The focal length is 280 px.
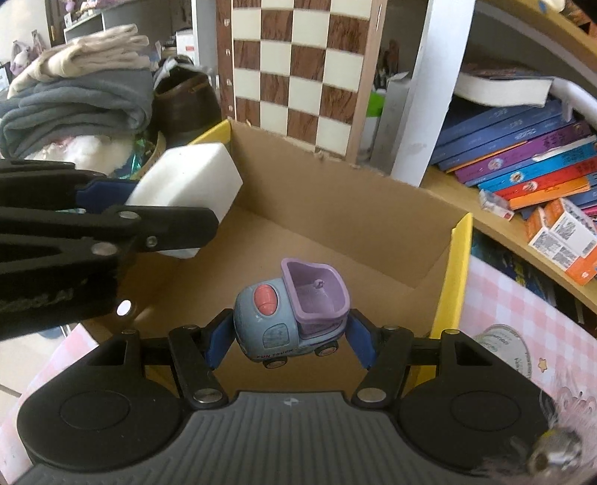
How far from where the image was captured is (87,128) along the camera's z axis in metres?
0.230

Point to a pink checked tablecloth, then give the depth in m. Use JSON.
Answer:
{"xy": [522, 317], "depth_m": 0.255}

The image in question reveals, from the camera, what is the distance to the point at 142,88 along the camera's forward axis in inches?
10.21

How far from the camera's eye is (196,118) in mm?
297

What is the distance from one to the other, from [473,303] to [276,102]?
303 mm

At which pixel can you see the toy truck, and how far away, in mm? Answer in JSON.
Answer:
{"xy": [293, 315], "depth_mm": 114}

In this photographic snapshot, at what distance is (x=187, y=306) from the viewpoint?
0.829 ft

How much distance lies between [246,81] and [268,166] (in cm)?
8.7

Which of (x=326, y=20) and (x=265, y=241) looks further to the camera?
(x=265, y=241)

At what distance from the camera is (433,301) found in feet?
0.586

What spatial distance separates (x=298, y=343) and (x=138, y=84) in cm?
33.3

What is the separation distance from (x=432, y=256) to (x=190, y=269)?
239 mm

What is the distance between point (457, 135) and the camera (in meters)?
0.308

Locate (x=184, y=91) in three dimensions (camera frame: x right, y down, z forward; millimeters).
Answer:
(-119, -180, 266)

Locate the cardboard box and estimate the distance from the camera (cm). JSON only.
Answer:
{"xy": [336, 224], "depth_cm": 27.0}

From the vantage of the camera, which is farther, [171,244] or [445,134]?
[445,134]

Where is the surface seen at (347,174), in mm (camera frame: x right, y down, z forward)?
(49, -61, 223)

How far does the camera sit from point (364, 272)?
0.934 feet

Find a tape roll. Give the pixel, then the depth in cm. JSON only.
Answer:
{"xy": [500, 343], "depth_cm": 21.5}

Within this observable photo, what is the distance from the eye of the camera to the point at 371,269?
288mm

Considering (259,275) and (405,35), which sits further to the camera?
(405,35)
